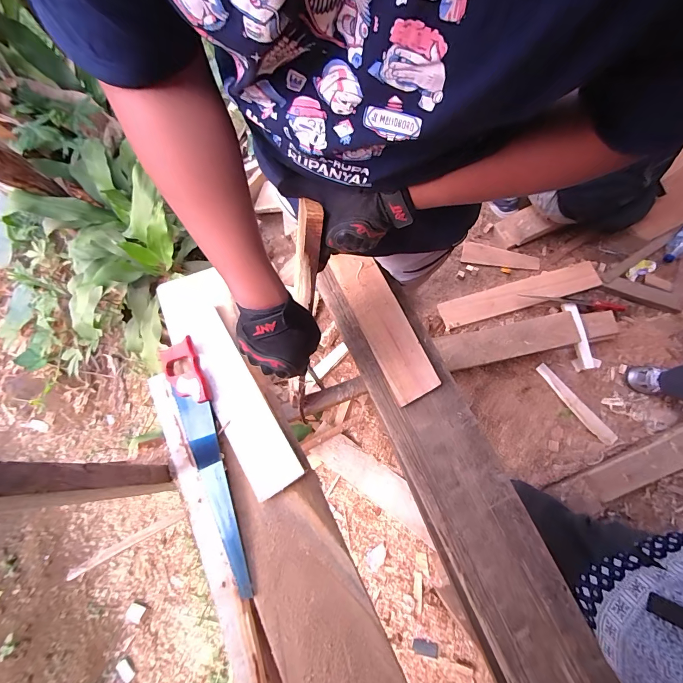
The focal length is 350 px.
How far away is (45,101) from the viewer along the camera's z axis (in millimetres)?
1126

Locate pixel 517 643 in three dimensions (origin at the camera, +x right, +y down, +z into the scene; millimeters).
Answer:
(276, 475, 547)

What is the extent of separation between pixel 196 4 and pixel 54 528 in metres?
2.471

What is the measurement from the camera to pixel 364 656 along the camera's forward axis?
0.546 meters

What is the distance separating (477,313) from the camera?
1345 mm

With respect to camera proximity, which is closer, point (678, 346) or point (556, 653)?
point (556, 653)

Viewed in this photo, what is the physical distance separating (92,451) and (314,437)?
59.28 inches

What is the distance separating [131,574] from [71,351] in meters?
1.285

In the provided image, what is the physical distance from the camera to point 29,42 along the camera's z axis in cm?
107.7

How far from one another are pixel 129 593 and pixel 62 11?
2314mm

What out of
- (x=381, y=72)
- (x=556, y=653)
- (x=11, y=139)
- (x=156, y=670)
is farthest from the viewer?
(x=156, y=670)

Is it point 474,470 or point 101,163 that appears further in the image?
point 101,163

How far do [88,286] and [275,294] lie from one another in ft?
2.625

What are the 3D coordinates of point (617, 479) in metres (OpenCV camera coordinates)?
(0.896, 0.448, 1.120)

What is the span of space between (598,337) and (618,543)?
861 mm

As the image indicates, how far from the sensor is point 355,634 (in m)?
0.553

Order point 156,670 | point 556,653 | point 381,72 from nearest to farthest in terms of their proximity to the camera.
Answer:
point 381,72 → point 556,653 → point 156,670

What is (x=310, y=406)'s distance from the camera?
688 mm

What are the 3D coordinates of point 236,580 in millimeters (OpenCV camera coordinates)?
(-177, 403, 590)

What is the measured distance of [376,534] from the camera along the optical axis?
128.5cm

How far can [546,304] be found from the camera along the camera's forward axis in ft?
4.416

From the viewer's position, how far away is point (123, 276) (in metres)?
1.004

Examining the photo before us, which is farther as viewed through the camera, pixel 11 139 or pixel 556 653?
pixel 11 139
